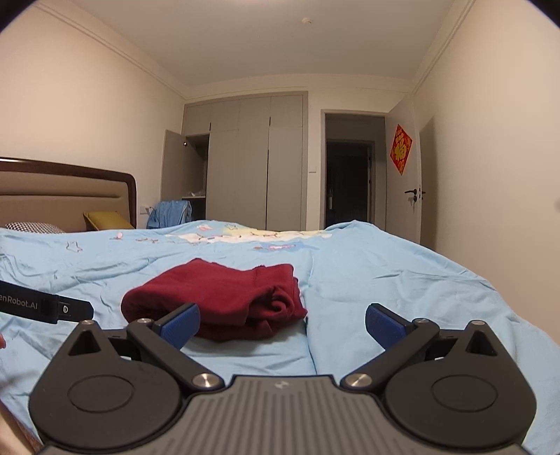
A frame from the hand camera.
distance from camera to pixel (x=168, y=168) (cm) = 299
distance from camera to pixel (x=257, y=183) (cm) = 305
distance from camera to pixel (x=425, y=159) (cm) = 251
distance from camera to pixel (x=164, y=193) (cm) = 297
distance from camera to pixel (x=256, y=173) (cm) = 305
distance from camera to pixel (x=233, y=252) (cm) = 88
